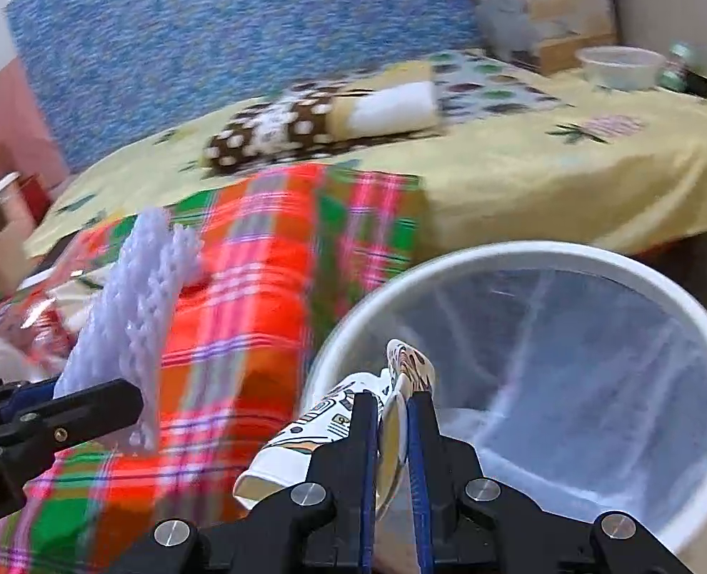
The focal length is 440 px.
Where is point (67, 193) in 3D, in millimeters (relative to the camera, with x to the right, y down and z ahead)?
(-1009, -333, 1290)

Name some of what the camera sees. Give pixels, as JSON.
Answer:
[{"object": "crumpled white patterned paper cup", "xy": [324, 432]}]

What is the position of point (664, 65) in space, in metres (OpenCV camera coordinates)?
(0.734, -0.545, 0.763)

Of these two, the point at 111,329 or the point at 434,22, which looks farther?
the point at 434,22

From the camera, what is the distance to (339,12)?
126.7cm

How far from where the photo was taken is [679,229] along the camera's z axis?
592mm

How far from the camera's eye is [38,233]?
1.069 m

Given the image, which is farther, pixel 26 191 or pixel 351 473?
pixel 26 191

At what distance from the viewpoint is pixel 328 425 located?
127 millimetres

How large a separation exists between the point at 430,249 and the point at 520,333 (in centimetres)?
29.1

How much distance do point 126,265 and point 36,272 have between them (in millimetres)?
505

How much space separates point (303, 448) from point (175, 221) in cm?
43.4

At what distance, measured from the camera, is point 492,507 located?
2.87 inches

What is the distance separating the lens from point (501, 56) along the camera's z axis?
1208 millimetres

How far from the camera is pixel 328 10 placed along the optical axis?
4.128 feet

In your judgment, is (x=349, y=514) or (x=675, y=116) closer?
(x=349, y=514)

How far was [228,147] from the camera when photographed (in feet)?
2.781

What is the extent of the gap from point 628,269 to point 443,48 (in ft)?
4.508
